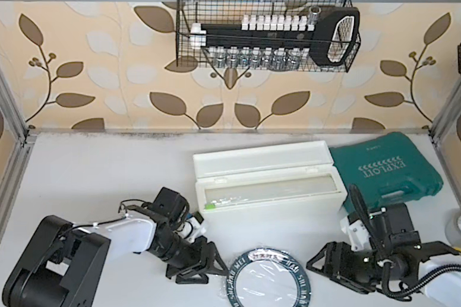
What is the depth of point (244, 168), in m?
1.048
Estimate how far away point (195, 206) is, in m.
0.980
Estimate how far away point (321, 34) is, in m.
0.851
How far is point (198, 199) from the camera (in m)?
0.993
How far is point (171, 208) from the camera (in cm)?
81.7
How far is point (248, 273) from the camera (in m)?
0.950
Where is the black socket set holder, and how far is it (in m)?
(330, 36), 0.855 m
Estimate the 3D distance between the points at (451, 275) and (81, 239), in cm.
48.9
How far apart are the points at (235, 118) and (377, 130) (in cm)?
40.5
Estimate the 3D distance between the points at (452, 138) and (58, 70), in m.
1.075
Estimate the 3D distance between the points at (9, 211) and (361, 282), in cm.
83.2
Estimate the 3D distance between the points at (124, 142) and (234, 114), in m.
0.317
